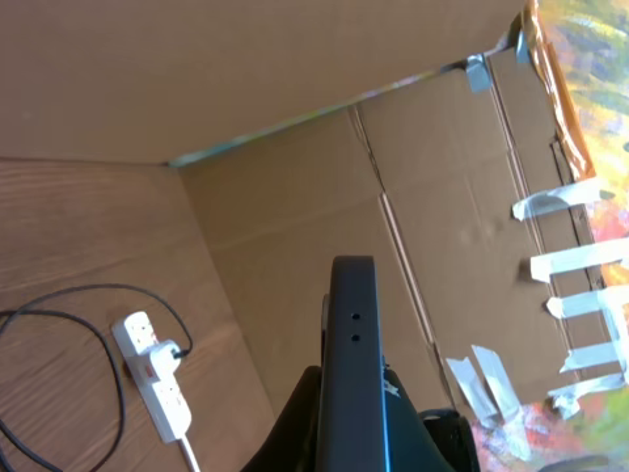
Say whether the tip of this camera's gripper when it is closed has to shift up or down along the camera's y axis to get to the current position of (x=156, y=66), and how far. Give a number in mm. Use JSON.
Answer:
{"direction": "up", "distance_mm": 210}

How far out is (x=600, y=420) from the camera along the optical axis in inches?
38.22

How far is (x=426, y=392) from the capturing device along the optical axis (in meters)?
1.011

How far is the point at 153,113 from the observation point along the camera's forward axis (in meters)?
0.604

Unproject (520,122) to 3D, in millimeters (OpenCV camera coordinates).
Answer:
(463, -255, 910)

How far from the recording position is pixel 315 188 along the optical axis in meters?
0.991

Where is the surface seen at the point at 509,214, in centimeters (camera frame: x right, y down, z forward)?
(44.6, -5.0, 93.6)

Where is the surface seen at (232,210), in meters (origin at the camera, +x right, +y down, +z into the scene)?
(-0.191, -0.061, 1.036)

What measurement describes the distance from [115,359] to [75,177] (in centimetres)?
28.9

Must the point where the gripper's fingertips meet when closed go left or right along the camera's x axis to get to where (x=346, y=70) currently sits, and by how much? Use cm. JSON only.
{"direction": "right", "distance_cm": 4.4}

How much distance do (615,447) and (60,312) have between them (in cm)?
122.0

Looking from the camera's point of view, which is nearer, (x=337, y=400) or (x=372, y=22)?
(x=337, y=400)

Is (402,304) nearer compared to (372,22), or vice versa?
(372,22)

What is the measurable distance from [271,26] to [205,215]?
66.5 centimetres

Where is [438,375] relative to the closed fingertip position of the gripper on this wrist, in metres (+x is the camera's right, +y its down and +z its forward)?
(0.291, 0.303, 0.907)

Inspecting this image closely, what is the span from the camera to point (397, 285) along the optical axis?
98.8cm

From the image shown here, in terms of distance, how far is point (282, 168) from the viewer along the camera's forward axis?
0.999 m

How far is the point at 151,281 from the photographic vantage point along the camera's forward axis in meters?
0.797

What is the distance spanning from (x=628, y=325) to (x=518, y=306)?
0.269 metres

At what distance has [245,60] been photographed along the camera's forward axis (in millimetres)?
512

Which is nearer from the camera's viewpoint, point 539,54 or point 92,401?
point 92,401

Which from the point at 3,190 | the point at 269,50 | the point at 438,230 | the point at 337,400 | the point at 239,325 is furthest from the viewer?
the point at 239,325

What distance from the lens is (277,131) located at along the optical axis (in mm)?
990

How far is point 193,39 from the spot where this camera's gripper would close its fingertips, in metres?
0.414

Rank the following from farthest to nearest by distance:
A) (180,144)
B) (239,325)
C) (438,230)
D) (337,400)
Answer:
1. (239,325)
2. (438,230)
3. (180,144)
4. (337,400)

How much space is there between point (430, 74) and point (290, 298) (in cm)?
61.0

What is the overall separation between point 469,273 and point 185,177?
70.8cm
